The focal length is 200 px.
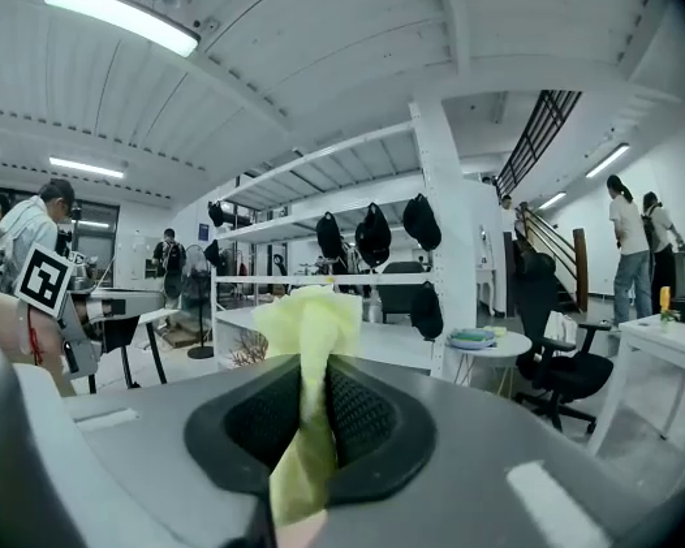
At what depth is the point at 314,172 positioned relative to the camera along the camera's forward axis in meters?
1.426

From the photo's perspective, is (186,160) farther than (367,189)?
Yes

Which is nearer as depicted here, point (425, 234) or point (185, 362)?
point (425, 234)

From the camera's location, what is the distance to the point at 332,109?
173.7 centimetres

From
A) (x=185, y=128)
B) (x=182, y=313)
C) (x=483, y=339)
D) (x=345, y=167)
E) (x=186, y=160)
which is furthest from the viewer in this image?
(x=182, y=313)

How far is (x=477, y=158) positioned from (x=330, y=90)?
15.210 ft

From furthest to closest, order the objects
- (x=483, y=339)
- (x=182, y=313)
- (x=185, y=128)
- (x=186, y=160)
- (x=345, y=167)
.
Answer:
(x=182, y=313) > (x=186, y=160) > (x=185, y=128) > (x=345, y=167) > (x=483, y=339)

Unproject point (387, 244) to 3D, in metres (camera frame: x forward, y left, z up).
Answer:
(0.977, -0.227, 0.148)

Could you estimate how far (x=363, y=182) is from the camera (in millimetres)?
1661

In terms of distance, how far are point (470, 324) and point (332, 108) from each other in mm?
2373

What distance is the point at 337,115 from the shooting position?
174.4 centimetres

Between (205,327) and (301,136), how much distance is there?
10.200 feet

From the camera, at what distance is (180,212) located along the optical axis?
3711mm

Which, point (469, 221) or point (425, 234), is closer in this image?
point (425, 234)

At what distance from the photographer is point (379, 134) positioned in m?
1.009

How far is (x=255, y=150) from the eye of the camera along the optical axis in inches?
88.33

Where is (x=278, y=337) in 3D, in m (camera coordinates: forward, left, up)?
(0.117, 0.040, -0.041)

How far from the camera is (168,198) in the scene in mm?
3274

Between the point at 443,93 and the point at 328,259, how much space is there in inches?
71.61

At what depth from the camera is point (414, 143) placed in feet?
3.614

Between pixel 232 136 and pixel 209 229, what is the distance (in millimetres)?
3346

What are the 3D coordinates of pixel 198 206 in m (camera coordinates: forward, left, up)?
(4.103, 3.727, 1.730)

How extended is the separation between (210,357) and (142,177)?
345.1cm
